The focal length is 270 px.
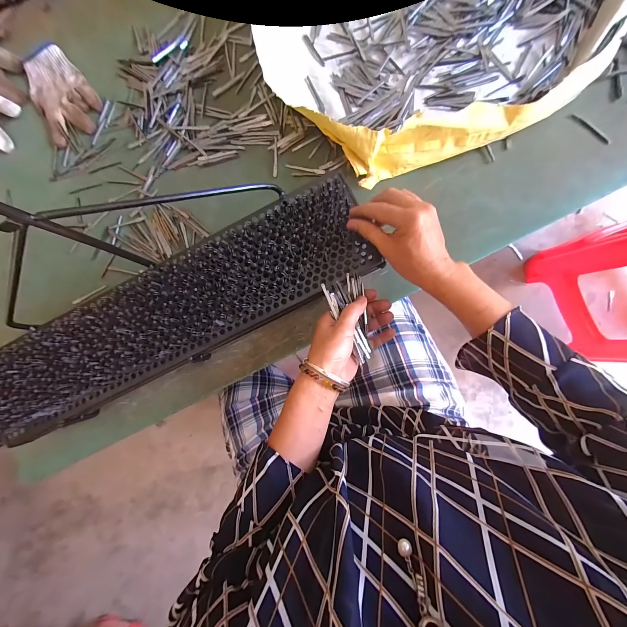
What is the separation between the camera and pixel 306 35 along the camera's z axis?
0.463m

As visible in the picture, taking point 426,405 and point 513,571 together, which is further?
point 426,405

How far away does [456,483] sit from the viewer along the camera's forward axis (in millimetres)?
235

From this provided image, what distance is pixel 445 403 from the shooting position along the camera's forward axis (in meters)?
0.417

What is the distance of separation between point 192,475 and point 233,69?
4.200ft

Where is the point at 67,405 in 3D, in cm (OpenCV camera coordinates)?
(-35.0, 13.1, 38.9)

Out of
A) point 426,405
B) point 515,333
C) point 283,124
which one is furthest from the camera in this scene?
point 283,124

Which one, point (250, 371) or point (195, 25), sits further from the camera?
point (195, 25)

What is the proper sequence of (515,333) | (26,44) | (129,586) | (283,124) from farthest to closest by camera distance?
1. (129,586)
2. (26,44)
3. (283,124)
4. (515,333)

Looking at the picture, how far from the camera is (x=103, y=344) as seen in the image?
14.80 inches

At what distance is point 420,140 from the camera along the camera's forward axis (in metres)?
0.396

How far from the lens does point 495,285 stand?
3.245 feet

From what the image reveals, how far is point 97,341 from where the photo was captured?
1.232 feet

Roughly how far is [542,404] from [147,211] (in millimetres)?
616

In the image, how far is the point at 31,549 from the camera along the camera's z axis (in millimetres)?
1151

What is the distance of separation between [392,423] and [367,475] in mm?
110

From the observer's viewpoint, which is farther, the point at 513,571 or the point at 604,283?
the point at 604,283

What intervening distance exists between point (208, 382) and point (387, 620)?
0.351 metres

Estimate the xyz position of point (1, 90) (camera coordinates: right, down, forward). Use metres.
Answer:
(-0.605, -0.433, 0.529)

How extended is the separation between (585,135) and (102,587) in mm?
2048

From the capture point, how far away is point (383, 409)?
38.3 cm

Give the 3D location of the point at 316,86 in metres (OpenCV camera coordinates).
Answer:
(0.005, -0.367, 0.442)

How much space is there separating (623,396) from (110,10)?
94.8 centimetres
